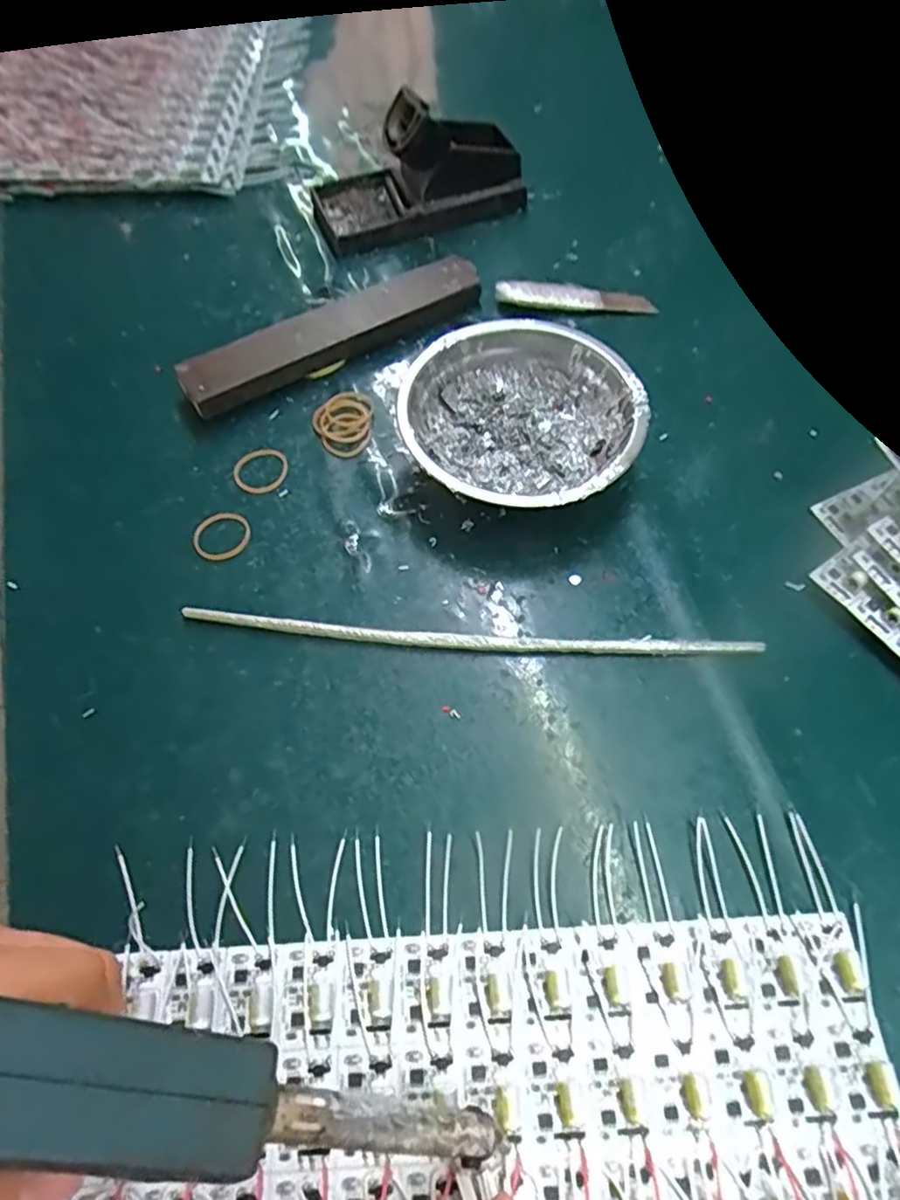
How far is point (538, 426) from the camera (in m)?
0.325
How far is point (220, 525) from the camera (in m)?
0.340
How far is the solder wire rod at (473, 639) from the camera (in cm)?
30.8
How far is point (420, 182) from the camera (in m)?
0.407
